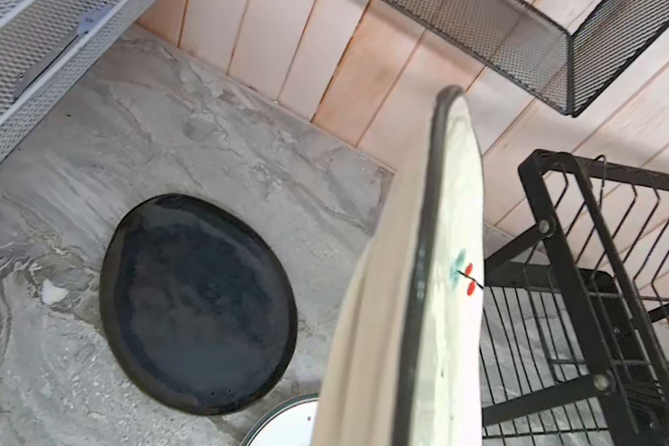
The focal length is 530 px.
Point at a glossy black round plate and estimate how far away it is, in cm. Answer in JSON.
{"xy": [196, 294], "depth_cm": 48.0}
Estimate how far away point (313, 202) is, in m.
0.597
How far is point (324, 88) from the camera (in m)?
0.645
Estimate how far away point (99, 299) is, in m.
0.460
